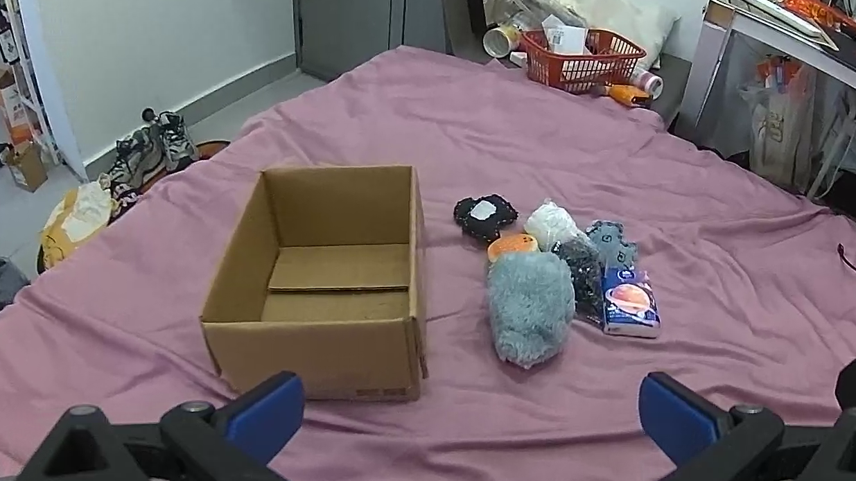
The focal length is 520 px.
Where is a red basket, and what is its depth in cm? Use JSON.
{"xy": [613, 57], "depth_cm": 79.2}
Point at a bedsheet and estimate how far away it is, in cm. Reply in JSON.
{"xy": [763, 315], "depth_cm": 47.2}
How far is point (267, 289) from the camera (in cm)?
45.4
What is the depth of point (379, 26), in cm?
150.1
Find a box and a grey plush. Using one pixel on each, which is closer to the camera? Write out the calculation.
Box: at (316, 289), depth ≈ 45.9 cm
Grey plush: at (532, 302), depth ≈ 38.6 cm
Comparison: 38.6 < 45.9
Closer to the camera: grey plush
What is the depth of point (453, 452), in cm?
34.8
